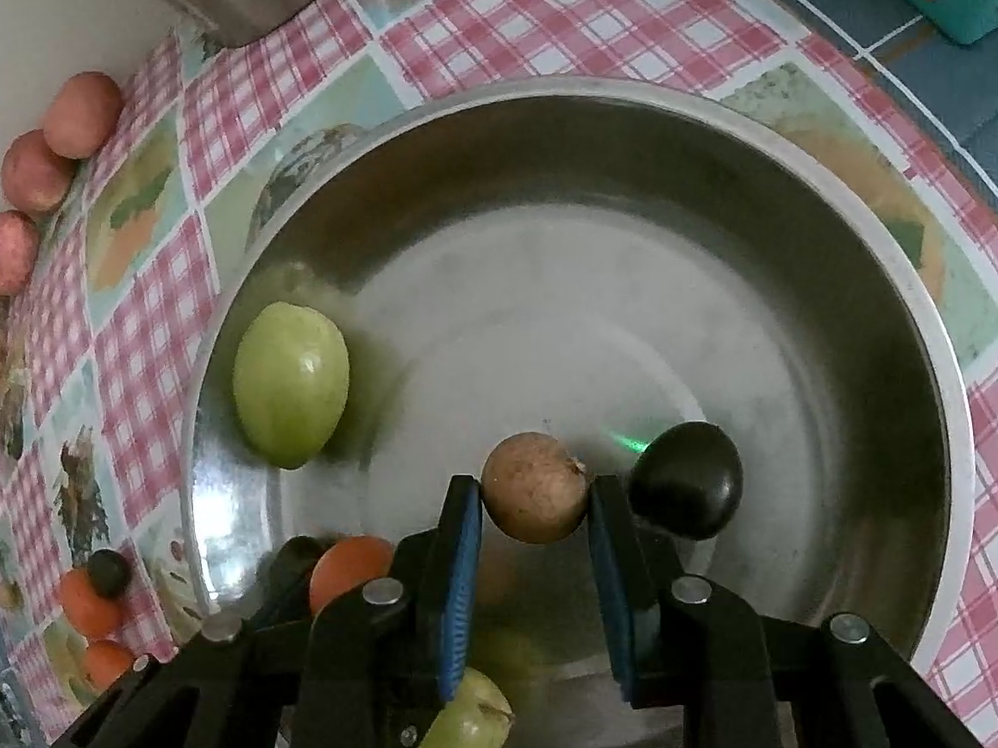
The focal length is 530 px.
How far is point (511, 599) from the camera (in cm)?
14.7
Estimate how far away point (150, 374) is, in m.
0.219
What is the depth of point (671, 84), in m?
0.159
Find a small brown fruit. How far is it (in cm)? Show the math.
Location: (532, 480)
Opposite edges: (493, 450), (575, 528)
Size in the image = √((575 - 493)² + (528 - 450)²) = 113 px
Physical size ≈ 2.6 cm
Depth = focal length · physical size / size in the image = 530 · 2.6 / 113 = 12.2 cm
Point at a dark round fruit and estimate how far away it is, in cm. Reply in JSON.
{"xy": [686, 480], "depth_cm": 11.7}
